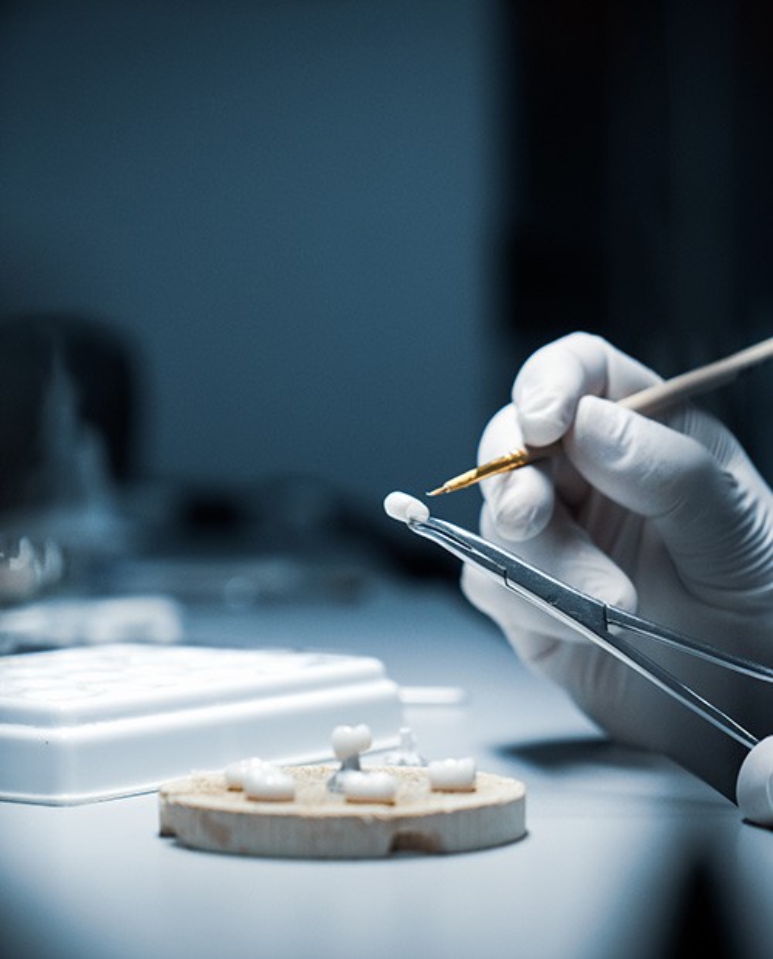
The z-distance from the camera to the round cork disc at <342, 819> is 0.57 metres.
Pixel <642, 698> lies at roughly 0.76 metres from the camera.
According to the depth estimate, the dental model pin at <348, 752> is 0.61 metres from the camera.
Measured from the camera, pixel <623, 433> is 0.69 metres away.
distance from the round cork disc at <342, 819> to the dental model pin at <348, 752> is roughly 0.04 metres
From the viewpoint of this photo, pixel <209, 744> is 0.68 metres away.
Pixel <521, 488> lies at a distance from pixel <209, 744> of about 0.12 metres.
